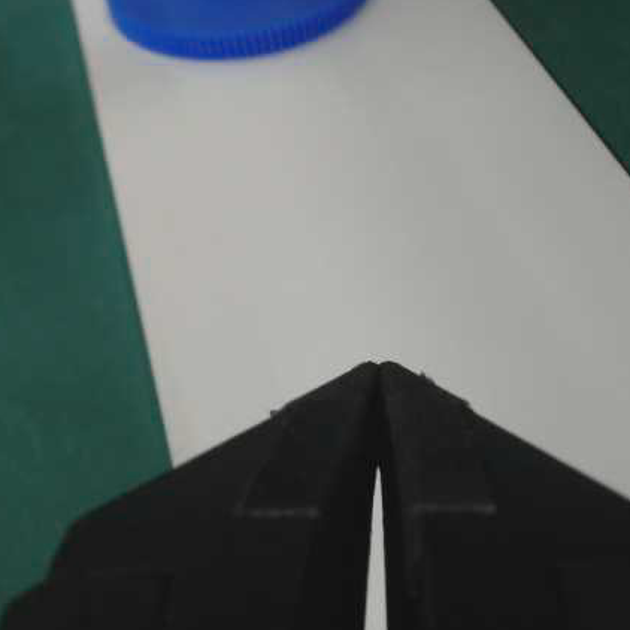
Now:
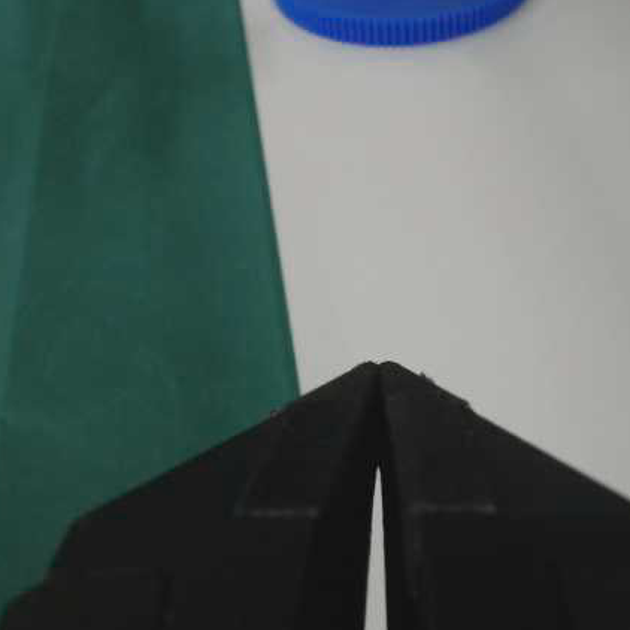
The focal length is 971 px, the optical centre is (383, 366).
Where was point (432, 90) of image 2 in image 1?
[282, 103]
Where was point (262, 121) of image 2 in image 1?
[110, 150]
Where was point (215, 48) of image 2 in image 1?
[55, 78]
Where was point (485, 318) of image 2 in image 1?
[351, 336]
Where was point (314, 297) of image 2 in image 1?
[176, 332]
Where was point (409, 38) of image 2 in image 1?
[254, 50]
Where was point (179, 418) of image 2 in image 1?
[44, 476]
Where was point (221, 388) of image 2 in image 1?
[86, 439]
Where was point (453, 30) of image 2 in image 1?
[297, 39]
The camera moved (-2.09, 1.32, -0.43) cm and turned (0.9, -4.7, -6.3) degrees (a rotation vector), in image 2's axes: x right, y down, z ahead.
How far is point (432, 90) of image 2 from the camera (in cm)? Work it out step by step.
Match in image 1: (282, 103)
Lens distortion: small
Corrected for the turn = (282, 103) rotated by (-0.9, 4.7, 6.3) degrees = (390, 115)
Disparity in x = 390 - 432 = -42 px
Pixels from centre = 390 - 383 = 7 px
Depth = (focal length × move right - pixels from centre × move ahead) / disparity = (971 × (-2.09) - 7 × (-0.43)) / (-42) = (-2029.39 - (-3.01)) / (-42) = -2026.38 / (-42) = 48.2 cm
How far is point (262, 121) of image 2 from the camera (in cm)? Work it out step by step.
Match in image 1: (110, 150)
Lens distortion: small
Corrected for the turn = (110, 150) rotated by (-0.9, 4.7, 6.3) degrees = (219, 146)
Disparity in x = 219 - 262 = -43 px
Pixels from centre = 219 - 383 = -164 px
Depth = (focal length × move right - pixels from centre × move ahead) / disparity = (971 × (-2.09) - (-164) × (-0.43)) / (-43) = (-2029.39 - 70.52) / (-43) = -2099.91 / (-43) = 48.8 cm
